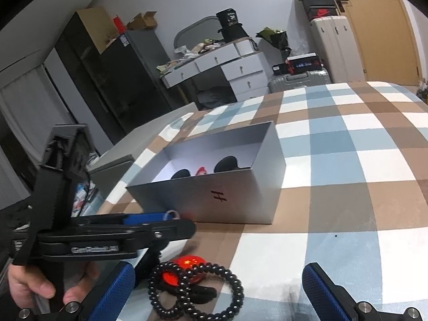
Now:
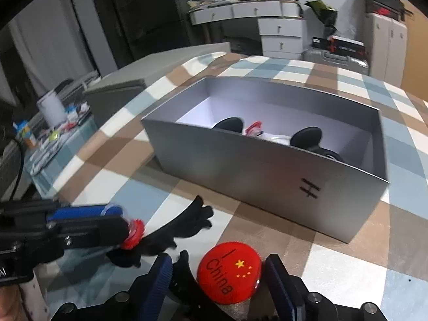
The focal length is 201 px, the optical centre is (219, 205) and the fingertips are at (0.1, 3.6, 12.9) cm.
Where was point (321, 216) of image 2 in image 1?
[240, 212]
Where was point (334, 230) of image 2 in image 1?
[255, 218]
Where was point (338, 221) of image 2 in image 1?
[253, 211]
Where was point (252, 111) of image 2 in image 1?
[202, 160]
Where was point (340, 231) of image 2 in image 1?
[260, 217]
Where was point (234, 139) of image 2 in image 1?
[179, 182]
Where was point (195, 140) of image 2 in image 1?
[160, 191]
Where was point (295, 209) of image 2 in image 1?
[225, 213]
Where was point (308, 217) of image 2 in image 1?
[236, 216]
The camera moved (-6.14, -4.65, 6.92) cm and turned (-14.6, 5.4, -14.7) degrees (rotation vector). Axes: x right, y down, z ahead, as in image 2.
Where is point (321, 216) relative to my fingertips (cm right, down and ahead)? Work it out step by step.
In image 1: (240, 212)
Lens distortion: too large to triangulate
Depth by eye ≈ 11.8 cm
Right of the camera ≈ 6.6 cm
Down from the camera ≈ 0.7 cm
From the fingertips = (right, down, depth) − fingertips = (6.6, 0.7, 11.8) − (0.1, 3.6, 12.9) = (6.5, -2.9, -1.1) cm
If I closed now, would that point be between the fingertips? no
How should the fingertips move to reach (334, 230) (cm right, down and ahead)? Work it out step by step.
In image 1: (255, 218)
Lens distortion: too large to triangulate
Depth by eye ≈ 11.9 cm
Right of the camera ≈ 7.7 cm
Down from the camera ≈ 1.6 cm
From the fingertips = (right, down, depth) − fingertips = (7.7, 1.6, 11.9) − (0.1, 3.6, 12.9) = (7.6, -2.0, -1.0) cm
If I closed now, would that point be between the fingertips? no
